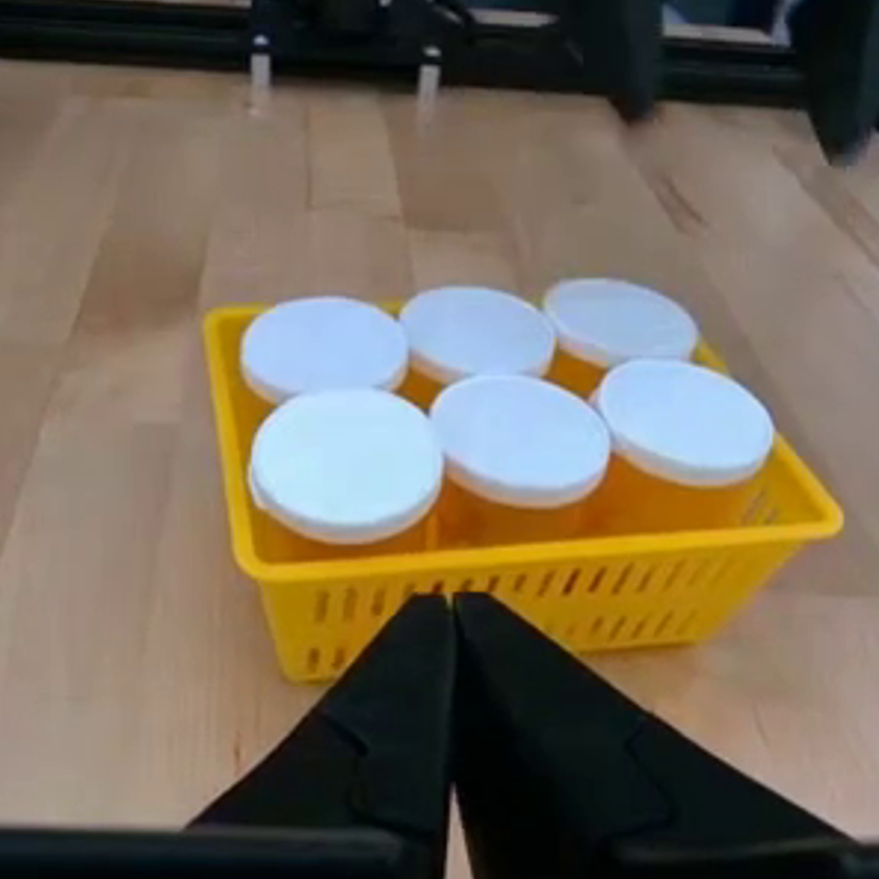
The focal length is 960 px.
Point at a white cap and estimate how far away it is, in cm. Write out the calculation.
Position in the image: (344, 451)
Edge pixels: (250, 467), (442, 467)
Size in the image = 442 - 250 = 192 px
Physical size ≈ 4.5 cm
Distance from the camera = focal length · physical size / size in the image = 960 · 4.5 / 192 = 22.5 cm
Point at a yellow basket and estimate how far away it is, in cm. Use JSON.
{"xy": [622, 593], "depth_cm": 24.2}
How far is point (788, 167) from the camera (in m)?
0.564
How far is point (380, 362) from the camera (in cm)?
25.9
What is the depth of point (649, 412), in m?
0.246
